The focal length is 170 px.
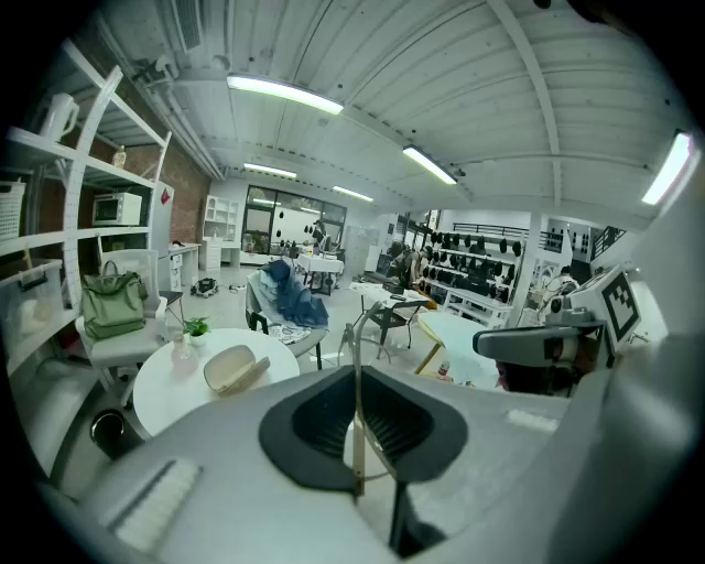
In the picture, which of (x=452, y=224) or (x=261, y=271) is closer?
(x=261, y=271)

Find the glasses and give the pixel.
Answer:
(357, 441)

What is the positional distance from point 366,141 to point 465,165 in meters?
1.681

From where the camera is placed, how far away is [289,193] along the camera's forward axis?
4482 millimetres

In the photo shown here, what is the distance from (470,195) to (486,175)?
97.8 cm

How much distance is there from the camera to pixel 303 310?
1.149 m

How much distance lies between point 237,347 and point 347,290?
11.494 ft

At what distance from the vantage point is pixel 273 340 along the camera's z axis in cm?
56.9

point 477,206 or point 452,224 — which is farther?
point 452,224

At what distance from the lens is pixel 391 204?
14.678 ft

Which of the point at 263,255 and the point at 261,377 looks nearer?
the point at 261,377

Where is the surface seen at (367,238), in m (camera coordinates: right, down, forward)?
(0.389, -1.392, 4.955)

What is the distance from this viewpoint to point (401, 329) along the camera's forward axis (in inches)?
92.29

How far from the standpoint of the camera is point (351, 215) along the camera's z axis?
4867mm

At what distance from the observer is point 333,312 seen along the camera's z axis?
256.3 centimetres

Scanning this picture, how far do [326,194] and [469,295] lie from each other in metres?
4.682

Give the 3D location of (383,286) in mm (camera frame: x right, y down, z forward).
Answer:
(333, 32, 1873)

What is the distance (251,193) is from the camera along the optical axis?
4.005 metres
